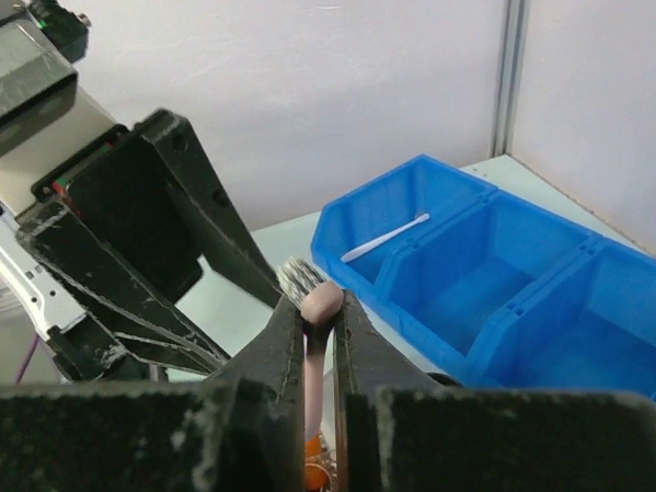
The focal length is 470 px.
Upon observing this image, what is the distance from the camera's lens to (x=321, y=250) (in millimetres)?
695

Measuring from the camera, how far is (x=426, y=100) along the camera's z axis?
0.88 m

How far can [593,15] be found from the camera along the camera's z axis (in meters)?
0.70

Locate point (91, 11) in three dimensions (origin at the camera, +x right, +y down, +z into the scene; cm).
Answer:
(-32.2, -31.8, 62.8)

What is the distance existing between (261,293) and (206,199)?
51mm

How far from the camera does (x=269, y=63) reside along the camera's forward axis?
749mm

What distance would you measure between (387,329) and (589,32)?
54.5cm

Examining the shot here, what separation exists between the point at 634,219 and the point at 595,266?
0.24 metres

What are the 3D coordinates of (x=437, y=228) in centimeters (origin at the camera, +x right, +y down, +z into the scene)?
(14.2, -2.3, 61.6)

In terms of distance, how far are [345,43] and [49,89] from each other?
0.68 m

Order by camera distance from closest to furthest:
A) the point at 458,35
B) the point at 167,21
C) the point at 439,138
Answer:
1. the point at 167,21
2. the point at 458,35
3. the point at 439,138

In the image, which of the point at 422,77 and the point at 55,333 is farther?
the point at 422,77

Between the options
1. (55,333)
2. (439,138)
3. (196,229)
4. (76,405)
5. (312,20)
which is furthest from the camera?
(439,138)

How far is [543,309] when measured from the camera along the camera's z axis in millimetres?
521

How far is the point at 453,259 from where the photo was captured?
0.66 m

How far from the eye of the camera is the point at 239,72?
74.2 centimetres

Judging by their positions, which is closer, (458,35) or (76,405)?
(76,405)

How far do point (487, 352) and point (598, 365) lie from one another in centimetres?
16.2

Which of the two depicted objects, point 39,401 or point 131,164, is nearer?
point 39,401

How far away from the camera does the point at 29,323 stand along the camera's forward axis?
74.2 centimetres

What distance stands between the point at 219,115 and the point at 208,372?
626 millimetres

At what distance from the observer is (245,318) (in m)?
0.69

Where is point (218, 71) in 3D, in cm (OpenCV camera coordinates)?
(-17.2, -27.2, 73.0)
